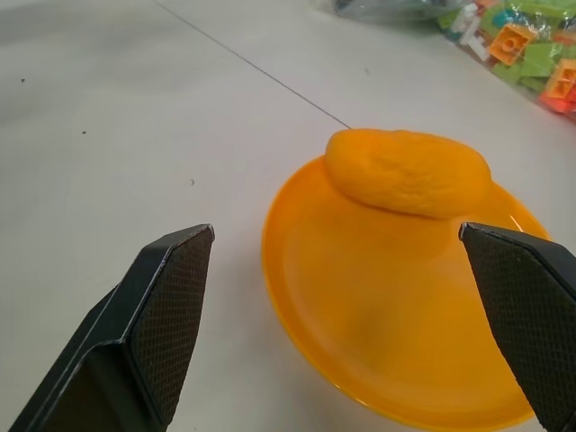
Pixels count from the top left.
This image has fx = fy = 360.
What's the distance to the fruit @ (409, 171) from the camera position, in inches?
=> 9.0
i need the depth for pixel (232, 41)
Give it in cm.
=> 41.2
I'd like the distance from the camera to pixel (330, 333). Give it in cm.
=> 20.0
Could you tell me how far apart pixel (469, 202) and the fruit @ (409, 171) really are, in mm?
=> 47
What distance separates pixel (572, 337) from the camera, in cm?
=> 6.2
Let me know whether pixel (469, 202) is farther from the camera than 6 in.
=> yes
